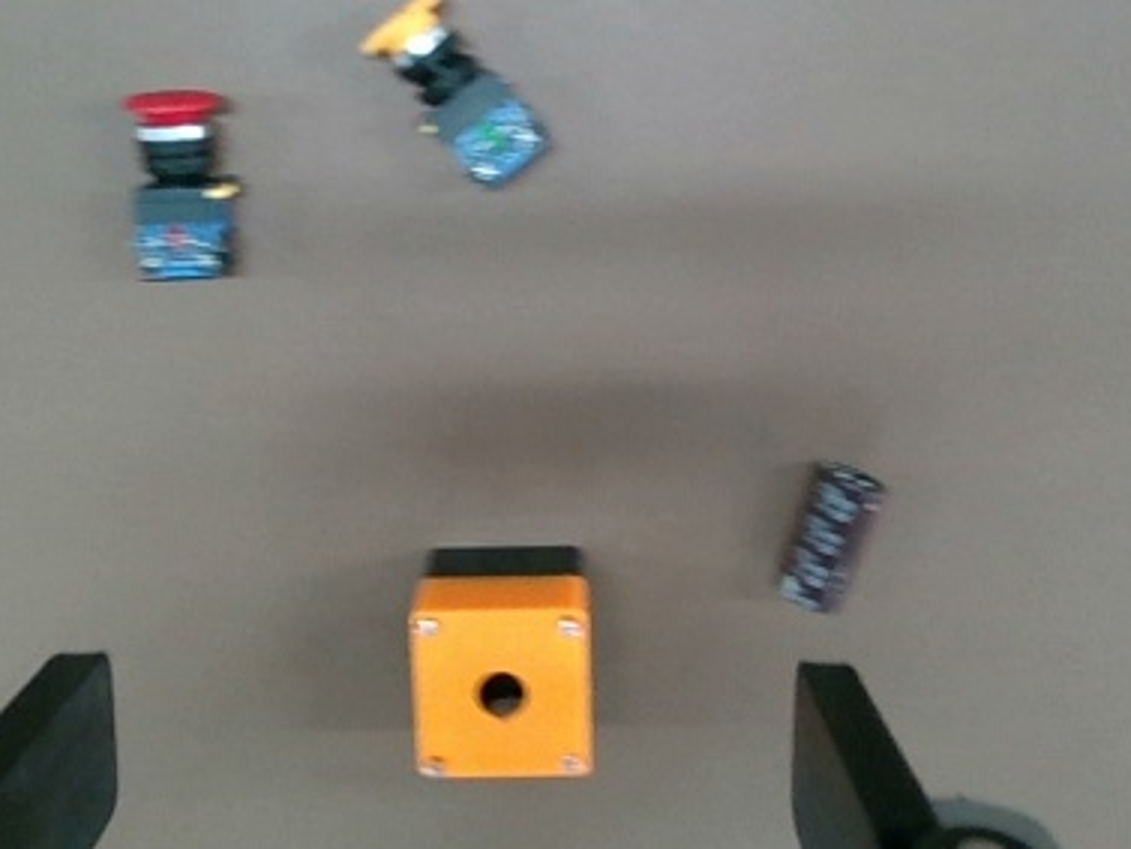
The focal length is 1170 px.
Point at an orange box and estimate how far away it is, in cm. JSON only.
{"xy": [496, 640], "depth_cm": 48.6}
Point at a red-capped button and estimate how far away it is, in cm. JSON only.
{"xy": [169, 106], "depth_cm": 47.6}
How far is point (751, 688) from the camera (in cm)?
55.6
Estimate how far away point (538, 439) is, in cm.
53.1
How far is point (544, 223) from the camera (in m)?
0.511
